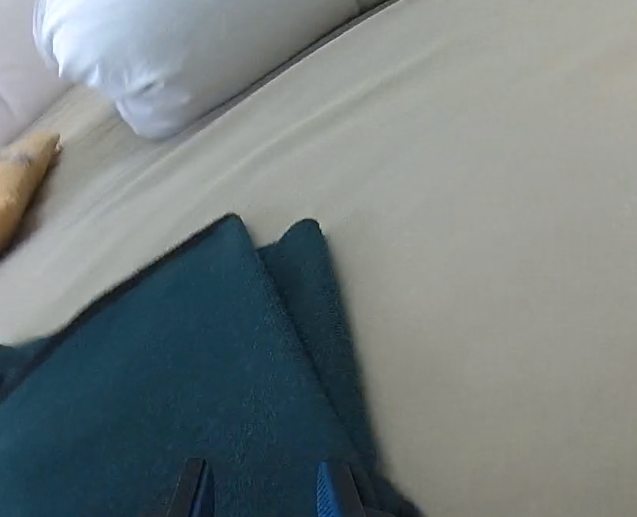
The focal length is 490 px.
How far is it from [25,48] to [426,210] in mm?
1633

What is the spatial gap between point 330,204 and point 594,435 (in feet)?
0.52

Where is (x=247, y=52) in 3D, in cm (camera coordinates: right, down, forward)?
(-6.1, -19.7, 42.9)

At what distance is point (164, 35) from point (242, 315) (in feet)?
1.00

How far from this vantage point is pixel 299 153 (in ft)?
0.94

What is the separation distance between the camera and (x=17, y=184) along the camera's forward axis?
0.58 m

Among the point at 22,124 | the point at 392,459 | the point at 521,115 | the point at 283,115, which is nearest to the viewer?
the point at 392,459

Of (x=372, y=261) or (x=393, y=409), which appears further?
(x=372, y=261)

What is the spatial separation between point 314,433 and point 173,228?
0.19 meters

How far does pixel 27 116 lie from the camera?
1.41 m

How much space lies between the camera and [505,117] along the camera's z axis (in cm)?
22.7

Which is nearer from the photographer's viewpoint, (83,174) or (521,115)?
(521,115)

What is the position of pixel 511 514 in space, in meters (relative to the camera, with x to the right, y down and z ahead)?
(0.051, 0.062, 0.104)

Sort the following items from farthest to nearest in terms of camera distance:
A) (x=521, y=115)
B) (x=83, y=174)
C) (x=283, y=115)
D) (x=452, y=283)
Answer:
(x=83, y=174)
(x=283, y=115)
(x=521, y=115)
(x=452, y=283)

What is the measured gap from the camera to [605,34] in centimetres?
25.1

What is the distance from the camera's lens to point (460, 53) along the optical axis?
298 mm

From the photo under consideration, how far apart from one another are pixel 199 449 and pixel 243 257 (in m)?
0.10

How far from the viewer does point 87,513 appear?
153 millimetres

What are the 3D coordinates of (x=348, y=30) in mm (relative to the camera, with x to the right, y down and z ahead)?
(32, -212, 417)

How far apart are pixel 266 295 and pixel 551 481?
0.13 m

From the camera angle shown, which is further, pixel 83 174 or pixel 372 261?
pixel 83 174

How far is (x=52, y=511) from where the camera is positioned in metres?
0.16

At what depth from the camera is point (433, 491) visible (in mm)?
118
